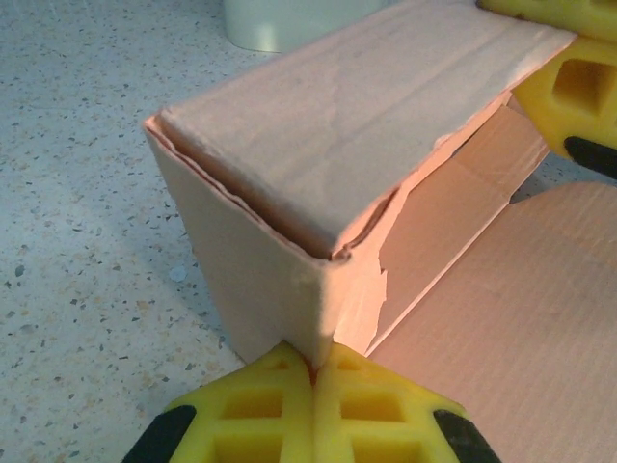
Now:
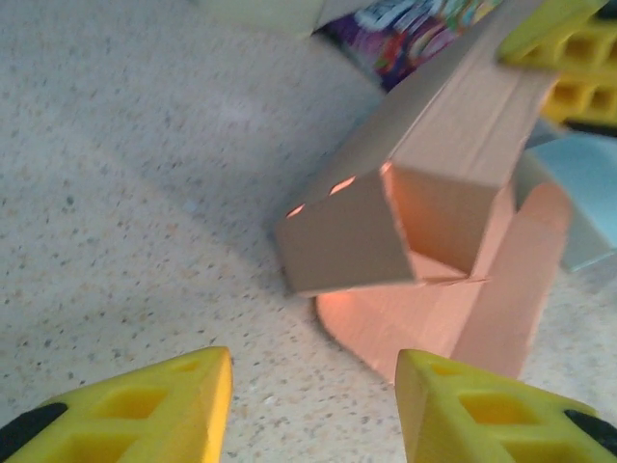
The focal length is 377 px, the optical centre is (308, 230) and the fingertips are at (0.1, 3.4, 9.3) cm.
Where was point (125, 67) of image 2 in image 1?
[138, 109]
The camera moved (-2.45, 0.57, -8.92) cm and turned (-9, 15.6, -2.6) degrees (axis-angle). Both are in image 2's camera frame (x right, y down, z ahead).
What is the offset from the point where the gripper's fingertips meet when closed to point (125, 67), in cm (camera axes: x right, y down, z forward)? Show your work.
Match in image 1: (138, 109)
Lens distortion: small
Corrected for the turn = (138, 109) rotated by (9, -15.6, 2.6) degrees = (-19, -5)
Shift in x = -19 - 125 = -144 px
Pixels from centre = -19 - 308 = -327 px
Depth = (focal length * move right - pixels from centre * move ahead) / shift = (377 * (-2.45) - (-327) * (-8.92)) / (-144) = (-923.65 - 2916.84) / (-144) = -3840.49 / (-144) = 26.7 cm
Right of the camera ≈ -13.1 cm
Down from the camera ≈ -11.8 cm
From the fingertips = (right, down, depth) - fingertips = (-13.1, -11.8, 26.7) - (0.1, 3.4, 9.3) = (-13.2, -15.2, 17.4) cm
Would closing now pinch that exact spot? no
